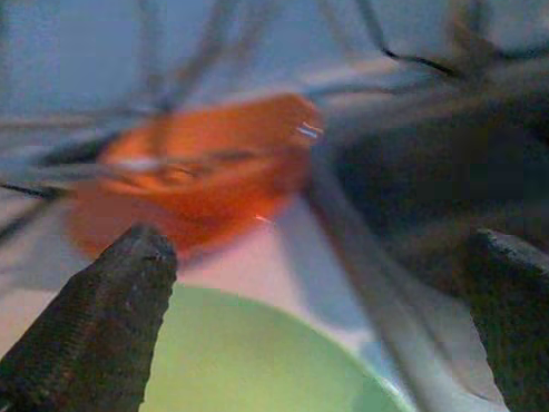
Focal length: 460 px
what is distance of the orange bowl at x=197, y=167 to the camera Answer: The camera is 14.9 inches from the orange bowl at x=197, y=167.
Which object lies further away from the lens, the spot at x=206, y=173 or the spot at x=125, y=108? Answer: The spot at x=125, y=108 is more distant.
I need to know which is nearer the camera, the spot at x=242, y=7 or the spot at x=380, y=251. Answer: That's the spot at x=380, y=251.
I want to know how far the spot at x=453, y=401 is from the camera. Answer: Somewhere near 7.4 inches.
